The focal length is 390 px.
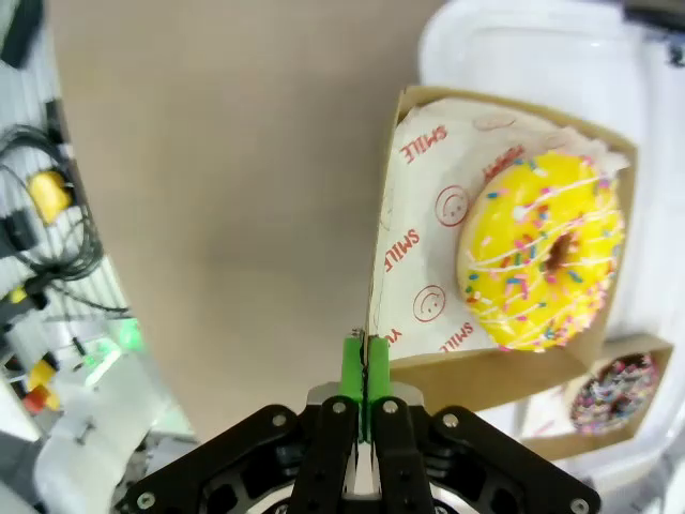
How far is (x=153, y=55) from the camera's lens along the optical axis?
0.21 metres

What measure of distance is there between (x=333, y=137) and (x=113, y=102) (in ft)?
0.52

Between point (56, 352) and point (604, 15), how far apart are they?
0.82m

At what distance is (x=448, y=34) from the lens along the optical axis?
6.87 inches

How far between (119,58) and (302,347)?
0.845 ft

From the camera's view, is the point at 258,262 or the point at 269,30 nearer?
the point at 269,30

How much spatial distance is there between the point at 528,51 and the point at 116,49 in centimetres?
26.7

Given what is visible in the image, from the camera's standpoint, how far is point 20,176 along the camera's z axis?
39.6 centimetres

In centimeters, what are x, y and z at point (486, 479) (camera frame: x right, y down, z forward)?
(3.5, 5.4, 8.4)

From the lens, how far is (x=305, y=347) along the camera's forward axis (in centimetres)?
30.3

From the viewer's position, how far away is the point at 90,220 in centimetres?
41.8

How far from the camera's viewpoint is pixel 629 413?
0.894ft

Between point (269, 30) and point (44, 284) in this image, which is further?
point (44, 284)

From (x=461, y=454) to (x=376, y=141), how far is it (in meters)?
0.19

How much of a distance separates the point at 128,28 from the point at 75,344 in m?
0.45

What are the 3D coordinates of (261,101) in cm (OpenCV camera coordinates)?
(-5.3, -10.0, 22.0)

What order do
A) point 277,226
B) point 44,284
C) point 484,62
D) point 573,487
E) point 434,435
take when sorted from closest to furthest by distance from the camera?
1. point 573,487
2. point 434,435
3. point 484,62
4. point 277,226
5. point 44,284

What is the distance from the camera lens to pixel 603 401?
259mm

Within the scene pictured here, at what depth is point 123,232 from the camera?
0.27m

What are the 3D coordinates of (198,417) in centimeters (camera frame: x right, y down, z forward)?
(-15.2, 15.4, 35.4)

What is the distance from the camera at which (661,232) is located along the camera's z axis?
0.23 meters

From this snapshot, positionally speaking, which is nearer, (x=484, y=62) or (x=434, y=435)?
(x=434, y=435)

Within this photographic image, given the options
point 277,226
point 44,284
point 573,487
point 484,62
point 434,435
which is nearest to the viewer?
point 573,487
